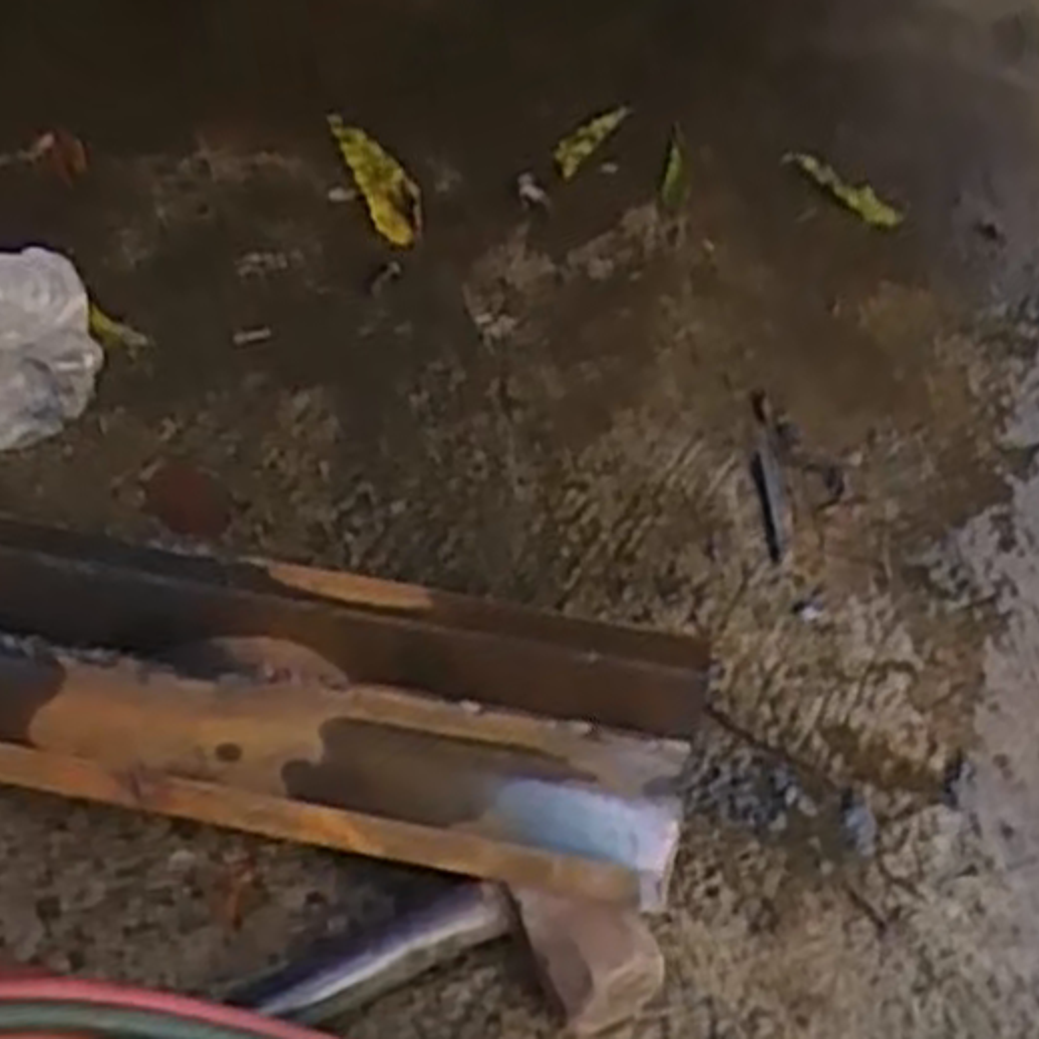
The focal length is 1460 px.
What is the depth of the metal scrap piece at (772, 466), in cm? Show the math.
Endpoints: (758, 390), (784, 561)
Physical span ≈ 12.1 cm
Span in pixels = √((784 - 758)² + (561 - 390)²) = 173 px
Depth = focal length · physical span / span in pixels = 1460 · 12.1 / 173 = 102.1 cm
